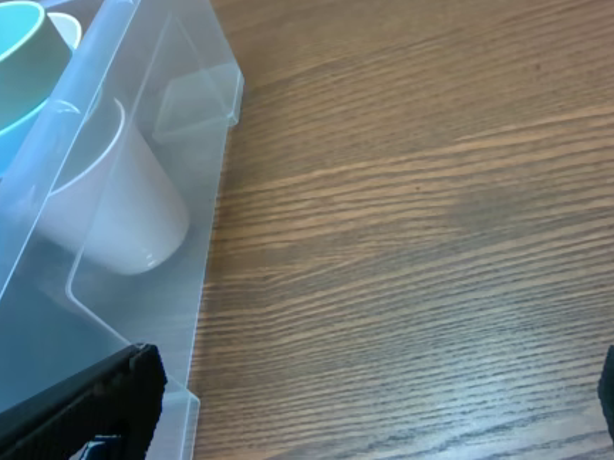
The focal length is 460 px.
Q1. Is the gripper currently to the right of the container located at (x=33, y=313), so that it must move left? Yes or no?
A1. yes

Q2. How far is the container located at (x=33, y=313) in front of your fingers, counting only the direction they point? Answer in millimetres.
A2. 39 mm

